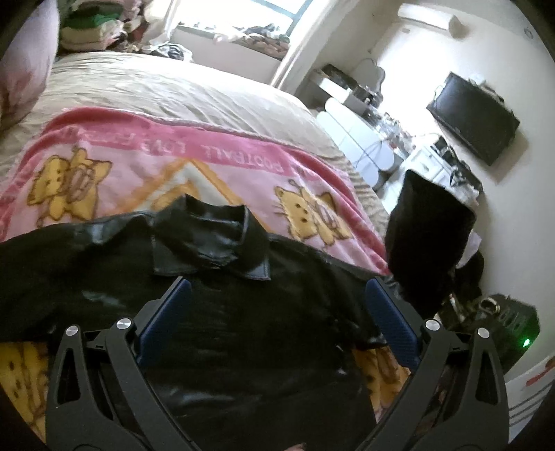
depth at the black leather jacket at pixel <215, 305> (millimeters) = 271
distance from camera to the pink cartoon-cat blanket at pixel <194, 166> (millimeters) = 445
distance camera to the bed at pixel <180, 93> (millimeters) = 694
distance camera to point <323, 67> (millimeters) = 2236
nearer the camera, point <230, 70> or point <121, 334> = point <121, 334>
